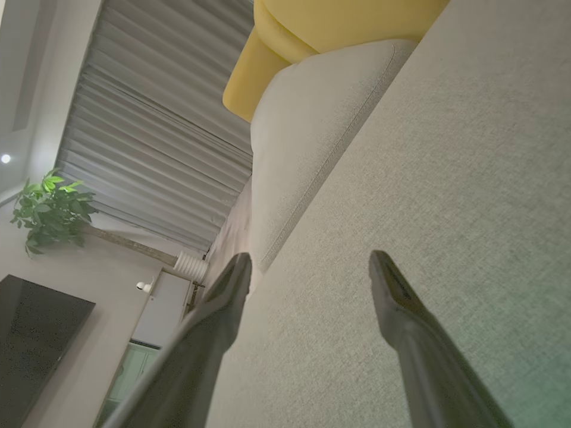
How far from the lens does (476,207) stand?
6.11 inches

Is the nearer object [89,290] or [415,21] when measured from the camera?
[415,21]

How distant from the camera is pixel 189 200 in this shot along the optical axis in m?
3.896

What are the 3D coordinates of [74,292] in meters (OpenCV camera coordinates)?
(-1.918, 0.715, 2.718)

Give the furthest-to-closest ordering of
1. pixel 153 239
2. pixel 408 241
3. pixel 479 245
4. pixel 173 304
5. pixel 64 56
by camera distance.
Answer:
1. pixel 153 239
2. pixel 64 56
3. pixel 173 304
4. pixel 408 241
5. pixel 479 245

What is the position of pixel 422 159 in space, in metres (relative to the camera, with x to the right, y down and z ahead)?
(0.102, -0.041, 0.216)

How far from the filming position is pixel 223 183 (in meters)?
3.849

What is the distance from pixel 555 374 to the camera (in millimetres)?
94

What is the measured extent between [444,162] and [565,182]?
0.253 ft

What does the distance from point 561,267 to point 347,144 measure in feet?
1.513

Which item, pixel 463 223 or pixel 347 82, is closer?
pixel 463 223

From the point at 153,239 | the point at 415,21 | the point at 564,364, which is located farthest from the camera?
the point at 153,239

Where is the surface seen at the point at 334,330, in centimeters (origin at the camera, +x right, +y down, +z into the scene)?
(3.6, 8.7, 21.1)

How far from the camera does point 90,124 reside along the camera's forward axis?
3435 mm

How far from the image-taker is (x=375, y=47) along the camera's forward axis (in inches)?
22.47

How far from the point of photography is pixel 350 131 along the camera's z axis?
537mm

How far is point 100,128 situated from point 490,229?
407.5 cm

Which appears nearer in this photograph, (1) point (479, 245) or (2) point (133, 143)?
(1) point (479, 245)

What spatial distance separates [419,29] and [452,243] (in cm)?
52.3

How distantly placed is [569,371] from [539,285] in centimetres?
3.4

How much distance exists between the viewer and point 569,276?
0.104 metres

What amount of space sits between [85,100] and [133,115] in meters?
0.478

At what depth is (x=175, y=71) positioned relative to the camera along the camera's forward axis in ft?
10.879
